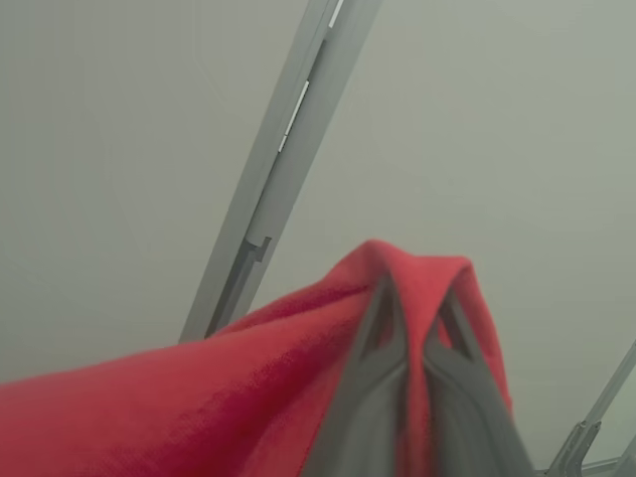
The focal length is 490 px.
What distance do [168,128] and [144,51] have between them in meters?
0.073

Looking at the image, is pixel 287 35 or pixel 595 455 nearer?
pixel 287 35

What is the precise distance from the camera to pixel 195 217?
58.3cm

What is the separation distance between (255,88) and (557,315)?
0.737 m

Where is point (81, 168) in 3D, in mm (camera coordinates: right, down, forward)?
(-220, -66, 520)

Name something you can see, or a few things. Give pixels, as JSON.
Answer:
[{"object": "red cloth", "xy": [80, 470]}]

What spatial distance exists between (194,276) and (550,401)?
87.7 centimetres

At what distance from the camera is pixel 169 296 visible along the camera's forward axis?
61.0cm

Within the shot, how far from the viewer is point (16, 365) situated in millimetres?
576

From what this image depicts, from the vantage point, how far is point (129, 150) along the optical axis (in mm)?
529

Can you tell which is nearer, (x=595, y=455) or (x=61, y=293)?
(x=61, y=293)

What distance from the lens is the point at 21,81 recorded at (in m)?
0.474

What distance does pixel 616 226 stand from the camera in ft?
2.916

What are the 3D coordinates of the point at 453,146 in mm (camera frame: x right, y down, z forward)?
(188, -130, 671)

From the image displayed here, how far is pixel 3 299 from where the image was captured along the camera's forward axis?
0.544 metres

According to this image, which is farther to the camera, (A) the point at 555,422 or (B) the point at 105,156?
(A) the point at 555,422

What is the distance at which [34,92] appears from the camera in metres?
0.480

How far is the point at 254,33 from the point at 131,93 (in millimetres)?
131
